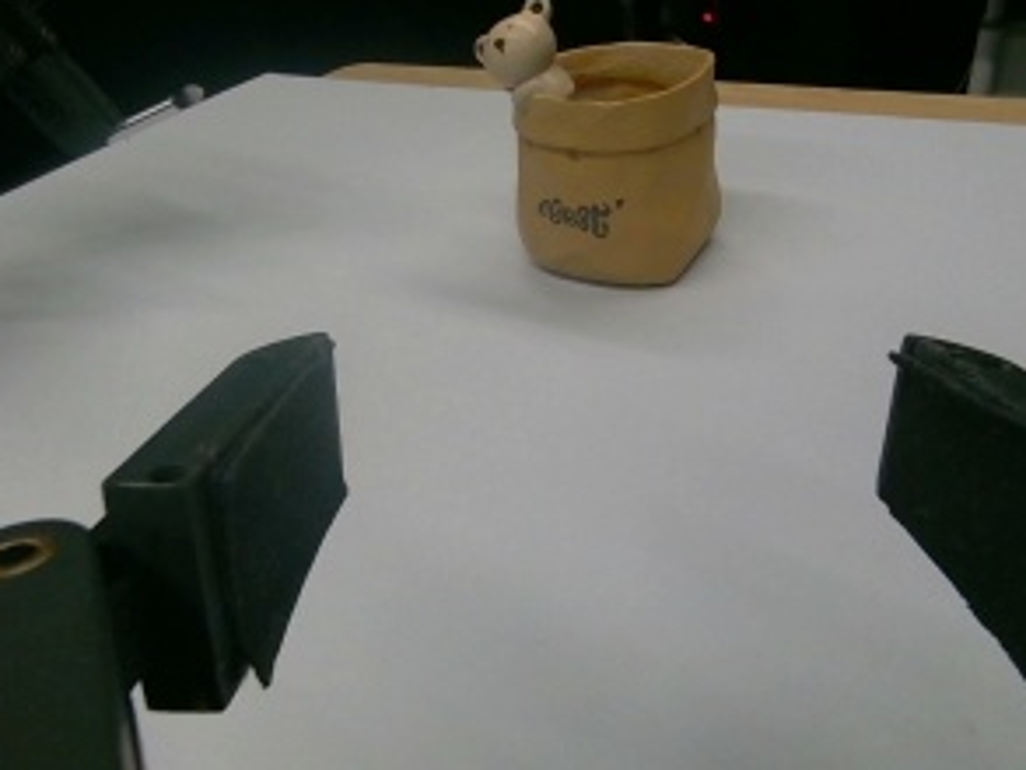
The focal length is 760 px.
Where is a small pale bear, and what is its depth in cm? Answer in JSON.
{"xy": [513, 47], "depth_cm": 26.9}
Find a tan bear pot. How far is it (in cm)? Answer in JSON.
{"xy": [614, 190], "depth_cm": 27.9}
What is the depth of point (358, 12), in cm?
100.4
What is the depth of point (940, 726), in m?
0.155
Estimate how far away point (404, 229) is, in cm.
38.4
